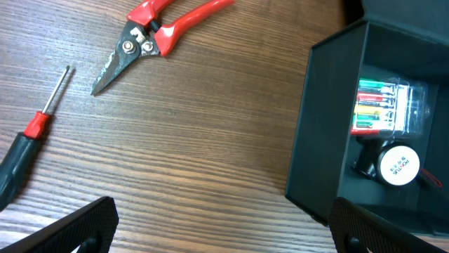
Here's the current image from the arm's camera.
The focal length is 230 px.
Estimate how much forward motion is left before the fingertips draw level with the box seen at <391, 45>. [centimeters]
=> Around 16.6 centimeters to go.
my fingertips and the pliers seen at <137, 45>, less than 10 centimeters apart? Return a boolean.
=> false
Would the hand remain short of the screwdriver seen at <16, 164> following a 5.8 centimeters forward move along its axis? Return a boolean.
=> true
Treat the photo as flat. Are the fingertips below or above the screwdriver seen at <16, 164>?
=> The fingertips appear below the screwdriver seen at <16, 164> in the photo.
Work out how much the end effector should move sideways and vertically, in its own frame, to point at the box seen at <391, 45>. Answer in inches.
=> The in-plane displacement from the gripper axis to the box seen at <391, 45> amounts to 6.5 inches to the right and 1.8 inches up.
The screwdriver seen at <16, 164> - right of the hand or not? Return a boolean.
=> false
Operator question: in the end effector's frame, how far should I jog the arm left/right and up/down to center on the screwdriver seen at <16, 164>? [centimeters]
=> Go 18.5 centimeters to the left and 4.6 centimeters down.
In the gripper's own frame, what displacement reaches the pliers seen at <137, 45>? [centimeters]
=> In the end effector's own frame, reaching the pliers seen at <137, 45> takes a move of 8.4 centimeters to the left, 4.7 centimeters up and 16.1 centimeters forward.
